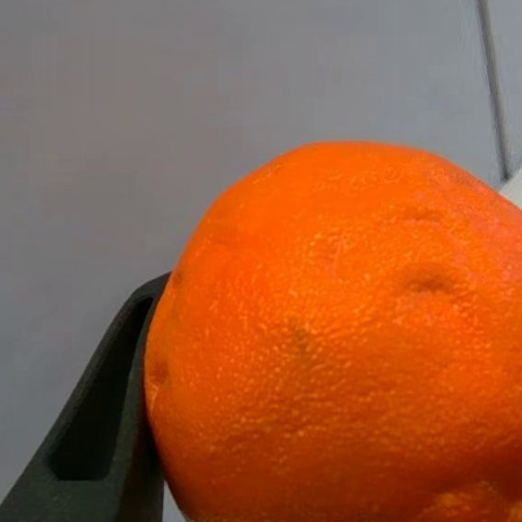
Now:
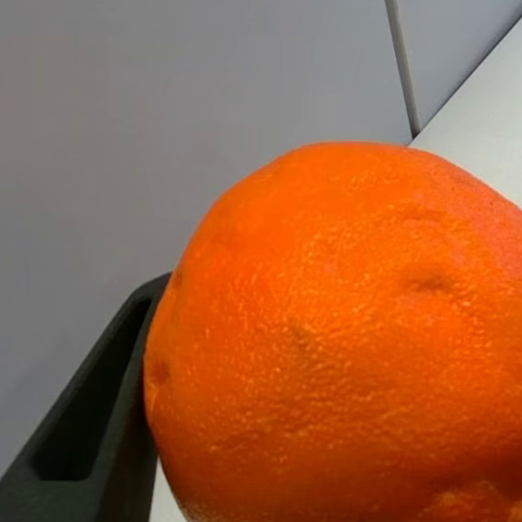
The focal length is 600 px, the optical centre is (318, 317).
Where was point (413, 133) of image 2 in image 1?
[504, 178]
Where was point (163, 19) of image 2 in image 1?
[302, 106]
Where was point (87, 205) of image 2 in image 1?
hidden
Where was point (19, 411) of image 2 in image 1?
hidden
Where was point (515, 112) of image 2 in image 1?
out of view
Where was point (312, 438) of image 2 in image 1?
moved
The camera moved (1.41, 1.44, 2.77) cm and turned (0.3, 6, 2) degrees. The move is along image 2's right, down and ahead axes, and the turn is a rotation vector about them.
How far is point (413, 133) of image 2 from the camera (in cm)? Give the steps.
Same point in image 1: (504, 178)
Lens distortion: small
With the camera's turn undone = (504, 178) rotated by (-0.3, -6, -2) degrees = (432, 180)
Shift in y = 180 - 133 = 47 px
Pixels from centre = 180 - 317 = -137 px
Depth = (focal length × move down - pixels from centre × move ahead) / shift = (600 × 1.44 - (-137) × 2.77) / 47 = (864 - (-379.49)) / 47 = 1243.49 / 47 = 26.5 cm
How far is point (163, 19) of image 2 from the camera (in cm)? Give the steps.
Same point in image 1: (302, 106)
Lens distortion: small
With the camera's turn undone = (302, 106) rotated by (-0.3, -6, -2) degrees = (231, 109)
Shift in y = 109 - 19 = 90 px
Pixels from centre = 109 - 317 = -208 px
Depth = (focal length × move down - pixels from centre × move ahead) / shift = (600 × 1.44 - (-208) × 2.77) / 90 = (864 - (-576.16)) / 90 = 1440.16 / 90 = 16.0 cm
